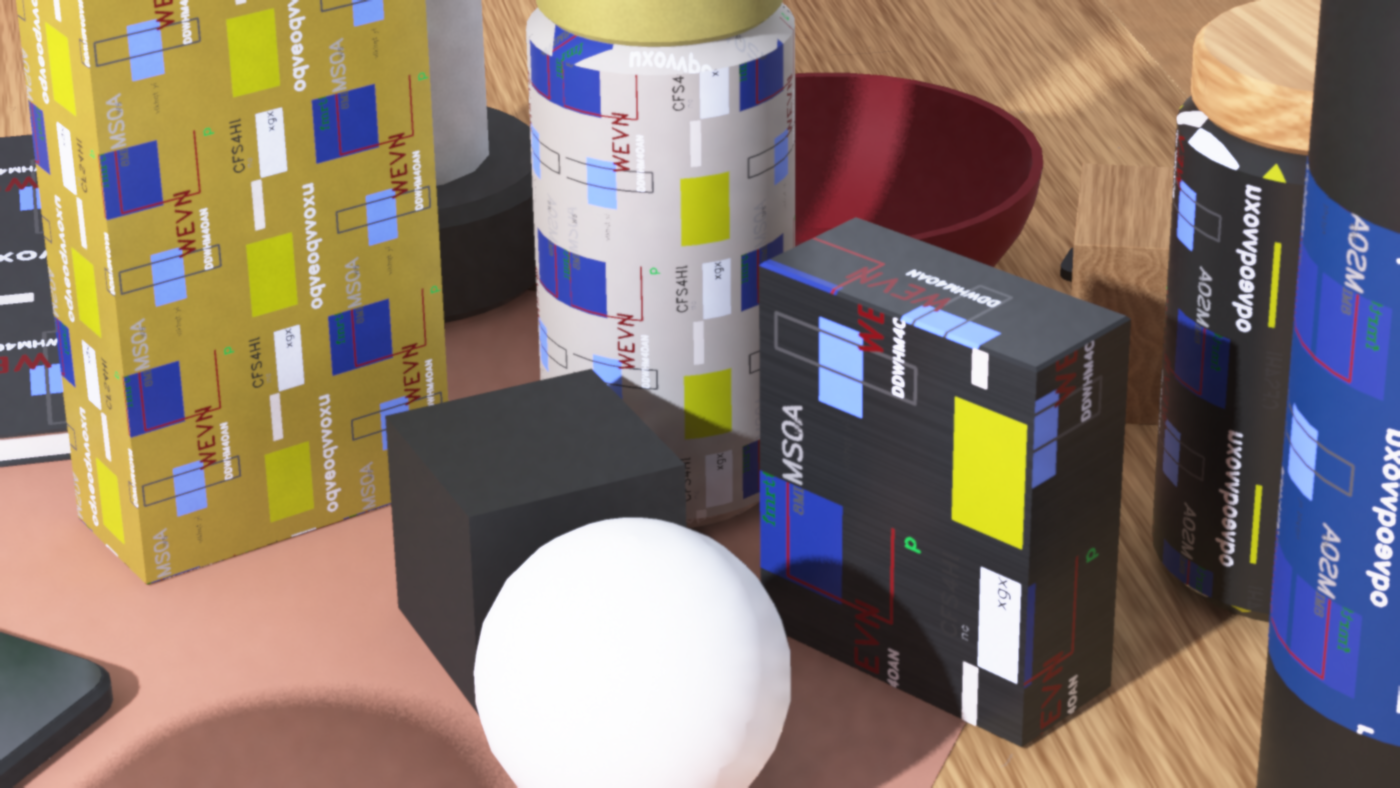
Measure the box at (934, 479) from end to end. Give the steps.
Real size ≈ 10.2 cm
Opposite edges: (922, 700), (947, 251)
Apparent size = √((947 - 922)² + (700 - 251)²) = 450 px
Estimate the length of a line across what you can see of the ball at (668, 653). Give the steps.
Real size ≈ 6.5 cm
Opposite edges: (477, 653), (789, 653)
Apparent size = 789 - 477 = 312 px
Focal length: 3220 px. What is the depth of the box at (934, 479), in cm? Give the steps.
Distance from the camera = focal length × real size / apparent size = 3220 × 10.2 / 450 = 73.0 cm
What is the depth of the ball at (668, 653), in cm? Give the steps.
Distance from the camera = focal length × real size / apparent size = 3220 × 6.5 / 312 = 67.1 cm
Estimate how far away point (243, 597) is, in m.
0.774
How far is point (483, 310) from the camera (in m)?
0.905
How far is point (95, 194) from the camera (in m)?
0.734
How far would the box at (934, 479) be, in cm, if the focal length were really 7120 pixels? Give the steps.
Distance from the camera = focal length × real size / apparent size = 7120 × 10.2 / 450 = 161.4 cm
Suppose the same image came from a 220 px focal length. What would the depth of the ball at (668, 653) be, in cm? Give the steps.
Distance from the camera = focal length × real size / apparent size = 220 × 6.5 / 312 = 4.6 cm
